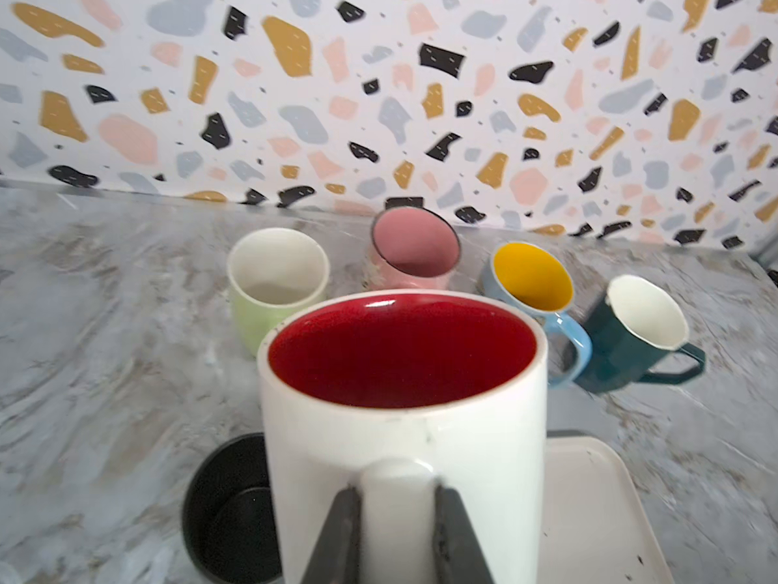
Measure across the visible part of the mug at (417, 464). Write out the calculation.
Physical size: about 7.1 cm
Endpoints: (268, 464), (543, 464)
Apparent size = 543 - 268 = 275 px
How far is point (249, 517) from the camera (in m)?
0.336
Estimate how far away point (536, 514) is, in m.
0.120
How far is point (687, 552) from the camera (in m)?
0.410
